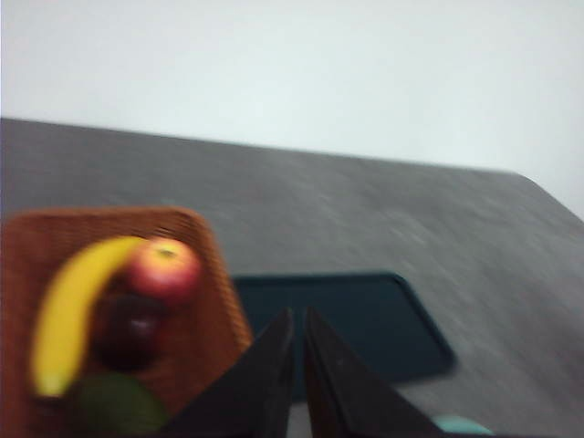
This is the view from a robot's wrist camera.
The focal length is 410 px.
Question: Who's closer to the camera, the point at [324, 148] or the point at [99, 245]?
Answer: point at [99, 245]

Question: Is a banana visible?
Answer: Yes.

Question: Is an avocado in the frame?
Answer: Yes.

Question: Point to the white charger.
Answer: Can't see any white charger.

